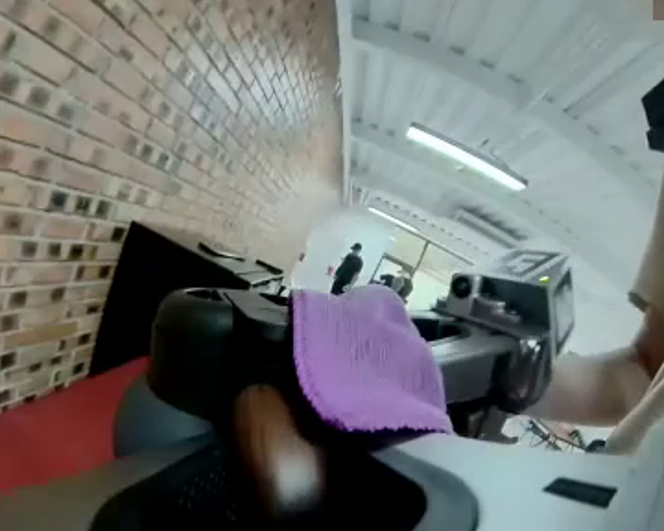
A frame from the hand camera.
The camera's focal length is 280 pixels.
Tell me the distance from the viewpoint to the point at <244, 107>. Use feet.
I'd say 3.2 feet.
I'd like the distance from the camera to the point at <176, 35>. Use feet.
That's 1.7 feet.
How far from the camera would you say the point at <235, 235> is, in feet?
About 4.8 feet.
